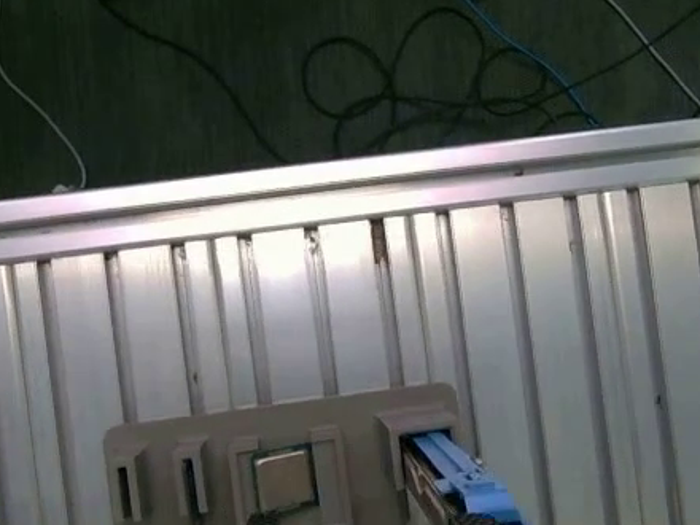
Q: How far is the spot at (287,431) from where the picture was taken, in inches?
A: Depth: 14.2 in.
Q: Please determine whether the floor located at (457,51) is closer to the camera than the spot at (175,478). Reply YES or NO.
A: NO
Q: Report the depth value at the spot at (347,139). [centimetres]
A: 123.7 cm from the camera.
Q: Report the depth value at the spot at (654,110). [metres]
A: Its depth is about 1.290 m.
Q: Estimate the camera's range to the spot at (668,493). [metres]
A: I'd estimate 0.386 m.
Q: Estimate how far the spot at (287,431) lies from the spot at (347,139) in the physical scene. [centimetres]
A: Just about 93.9 cm.
